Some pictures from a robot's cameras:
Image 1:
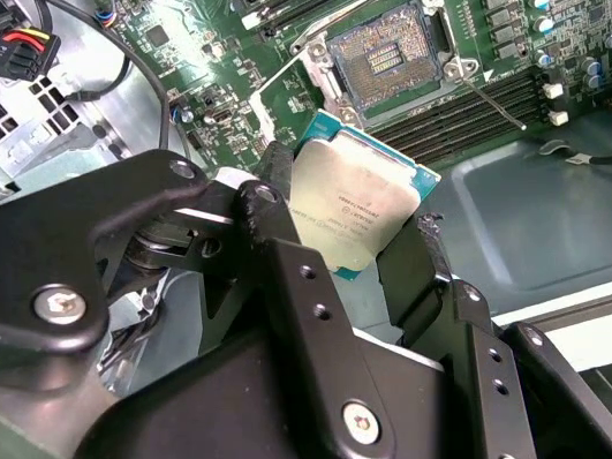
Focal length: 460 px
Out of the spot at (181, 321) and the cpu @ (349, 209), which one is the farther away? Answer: the spot at (181, 321)
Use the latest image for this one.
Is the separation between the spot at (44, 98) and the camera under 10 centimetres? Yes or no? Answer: no
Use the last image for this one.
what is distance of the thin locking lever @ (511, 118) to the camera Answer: 29.8 centimetres
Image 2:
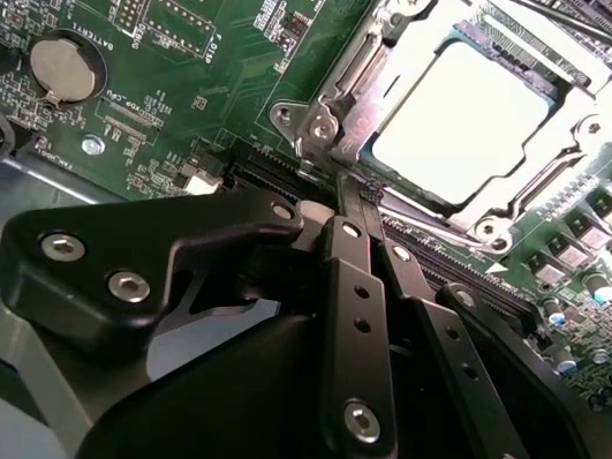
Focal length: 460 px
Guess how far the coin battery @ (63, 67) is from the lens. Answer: 14.1 centimetres
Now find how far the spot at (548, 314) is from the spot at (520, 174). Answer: 6.8 centimetres
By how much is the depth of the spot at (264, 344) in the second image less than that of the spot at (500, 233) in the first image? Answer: 18.1 centimetres
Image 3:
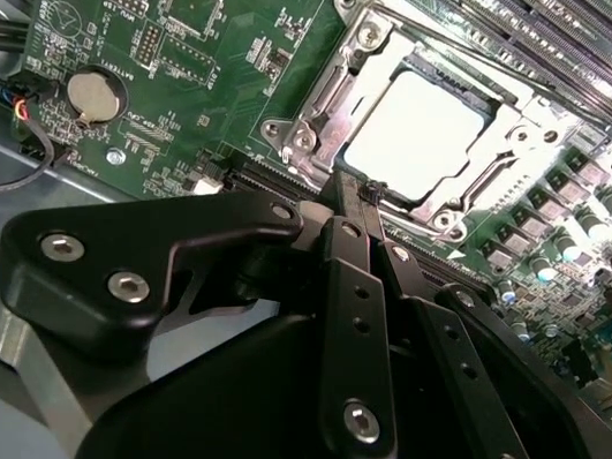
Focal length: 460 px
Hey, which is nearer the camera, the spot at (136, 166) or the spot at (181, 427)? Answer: the spot at (181, 427)
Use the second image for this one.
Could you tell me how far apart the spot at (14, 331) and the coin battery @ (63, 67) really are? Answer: 10.0 centimetres
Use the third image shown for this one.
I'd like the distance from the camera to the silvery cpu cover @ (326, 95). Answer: 16.7 centimetres
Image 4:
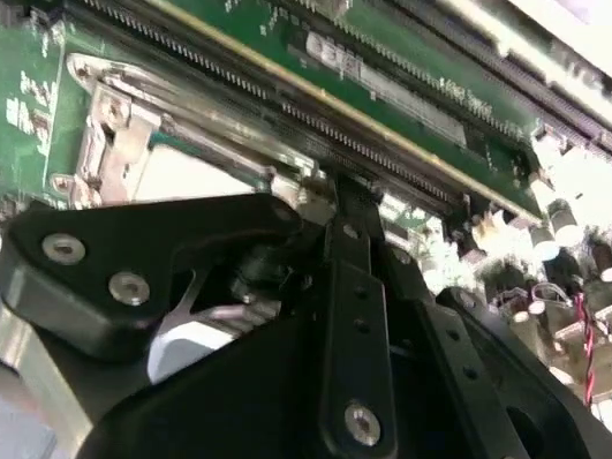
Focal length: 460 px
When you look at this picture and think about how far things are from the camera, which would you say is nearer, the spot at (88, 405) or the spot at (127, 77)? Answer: the spot at (88, 405)
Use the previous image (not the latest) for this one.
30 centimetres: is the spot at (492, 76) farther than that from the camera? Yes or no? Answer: no
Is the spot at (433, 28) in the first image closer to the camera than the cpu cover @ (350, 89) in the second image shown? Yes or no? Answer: no
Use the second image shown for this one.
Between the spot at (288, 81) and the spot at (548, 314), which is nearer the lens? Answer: the spot at (288, 81)
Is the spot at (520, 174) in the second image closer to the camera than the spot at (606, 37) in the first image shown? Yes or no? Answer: yes
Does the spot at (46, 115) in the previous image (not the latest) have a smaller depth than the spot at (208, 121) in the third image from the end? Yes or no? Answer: no
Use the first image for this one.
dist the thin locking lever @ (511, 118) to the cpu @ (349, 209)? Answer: 20.4 centimetres
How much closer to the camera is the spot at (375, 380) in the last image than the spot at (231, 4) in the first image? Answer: 19.5 centimetres
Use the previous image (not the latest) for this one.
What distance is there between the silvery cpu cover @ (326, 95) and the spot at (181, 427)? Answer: 13.3 centimetres
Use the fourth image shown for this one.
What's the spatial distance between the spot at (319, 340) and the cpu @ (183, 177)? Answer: 9.6 centimetres
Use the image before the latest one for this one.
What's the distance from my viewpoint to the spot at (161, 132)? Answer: 18.9 centimetres
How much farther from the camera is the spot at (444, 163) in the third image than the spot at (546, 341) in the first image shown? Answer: 6.6 centimetres
